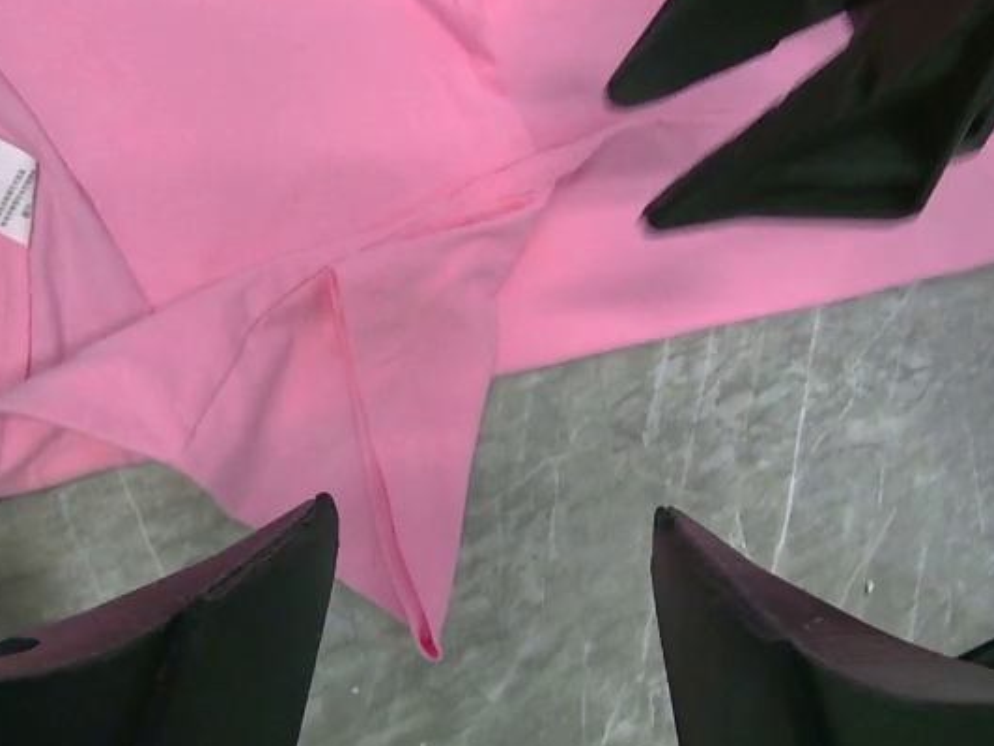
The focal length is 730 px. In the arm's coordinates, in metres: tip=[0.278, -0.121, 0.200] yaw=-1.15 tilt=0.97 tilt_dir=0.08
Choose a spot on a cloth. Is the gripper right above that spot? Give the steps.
Cloth: at (340, 202)
Spot straight below the gripper: (327, 476)
Error right in the picture: about 0.003 m
Error up in the picture: about 0.118 m
Picture right, in the arm's axes = (cos(yaw), sin(yaw)) = (cos(-1.15), sin(-1.15)) = (0.408, -0.913)
Picture up, in the arm's axes = (-sin(yaw), cos(yaw)) = (0.913, 0.408)
Move = error right * picture right + error up * picture up = 0.003 * (0.408, -0.913) + 0.118 * (0.913, 0.408) = (0.109, 0.045) m
Target = tip + move = (0.278, -0.121) + (0.109, 0.045) = (0.387, -0.076) m
Length of the move = sqrt(0.109^2 + 0.045^2) = 0.118 m
Lined up (within 0.02 m)? 0.118 >= 0.02, so no
